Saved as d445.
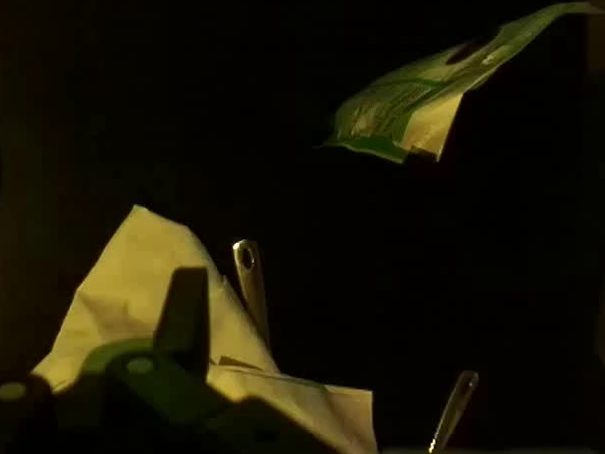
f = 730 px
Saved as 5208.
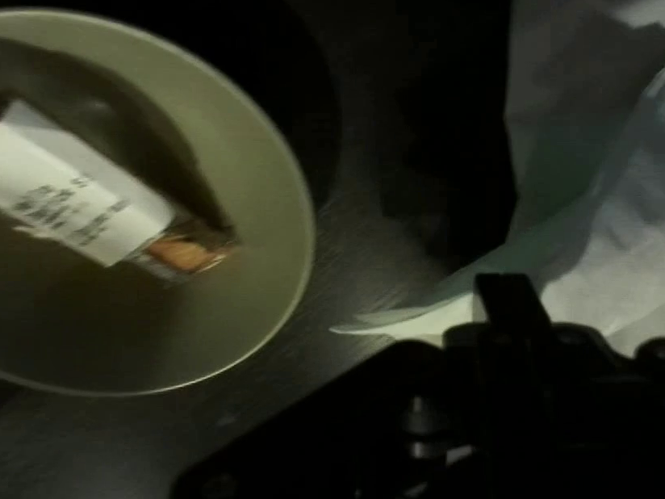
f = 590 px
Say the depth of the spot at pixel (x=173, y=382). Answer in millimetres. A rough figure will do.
about 271 millimetres
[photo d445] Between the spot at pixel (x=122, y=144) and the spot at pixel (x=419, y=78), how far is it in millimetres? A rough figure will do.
about 223 millimetres
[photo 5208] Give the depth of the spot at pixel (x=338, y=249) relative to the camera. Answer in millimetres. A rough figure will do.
about 319 millimetres
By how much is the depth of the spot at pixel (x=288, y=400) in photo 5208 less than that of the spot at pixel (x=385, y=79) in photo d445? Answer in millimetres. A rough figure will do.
187 millimetres
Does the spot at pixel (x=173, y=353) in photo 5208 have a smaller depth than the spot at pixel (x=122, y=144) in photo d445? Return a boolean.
true
